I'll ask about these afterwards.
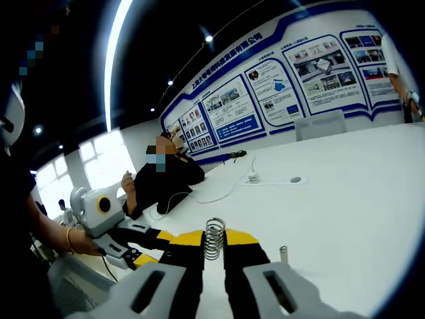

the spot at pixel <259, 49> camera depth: 1.58 m
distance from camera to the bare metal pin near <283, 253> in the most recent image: 0.15 m
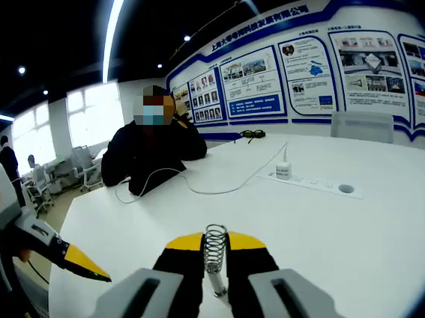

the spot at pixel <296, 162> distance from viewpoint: 0.47 m
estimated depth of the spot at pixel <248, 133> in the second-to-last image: 2.53 m
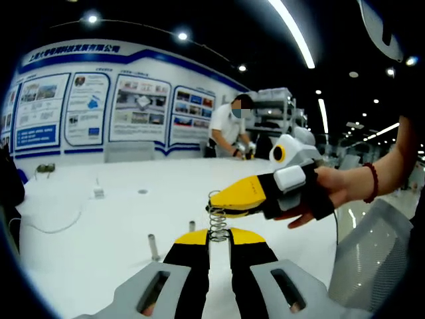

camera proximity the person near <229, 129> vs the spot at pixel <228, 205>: The spot at pixel <228, 205>
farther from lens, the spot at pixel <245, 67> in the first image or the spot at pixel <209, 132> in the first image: The spot at pixel <209, 132> in the first image
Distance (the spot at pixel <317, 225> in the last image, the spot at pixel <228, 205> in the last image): 0.39 m
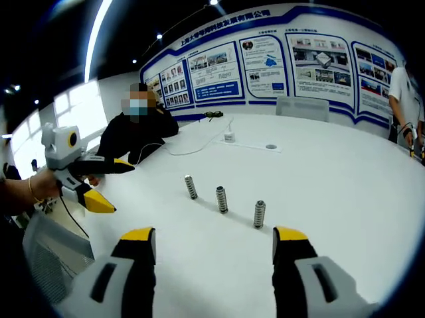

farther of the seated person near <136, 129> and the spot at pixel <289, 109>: The spot at pixel <289, 109>
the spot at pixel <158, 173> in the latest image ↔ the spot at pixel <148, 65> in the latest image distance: 4.50 m
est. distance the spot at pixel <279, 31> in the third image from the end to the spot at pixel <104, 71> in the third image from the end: 3.57 m
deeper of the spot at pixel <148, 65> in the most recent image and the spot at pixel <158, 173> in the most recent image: The spot at pixel <148, 65> in the most recent image
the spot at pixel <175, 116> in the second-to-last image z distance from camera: 2.30 m
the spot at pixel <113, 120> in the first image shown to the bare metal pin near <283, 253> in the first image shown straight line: 5.27 m
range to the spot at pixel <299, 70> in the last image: 1.36 m
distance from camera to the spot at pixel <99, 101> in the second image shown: 3.40 m
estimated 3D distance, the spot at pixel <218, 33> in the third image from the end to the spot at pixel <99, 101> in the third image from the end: 3.55 m
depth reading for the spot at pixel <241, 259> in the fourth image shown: 0.17 m
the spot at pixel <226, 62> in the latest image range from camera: 1.96 m
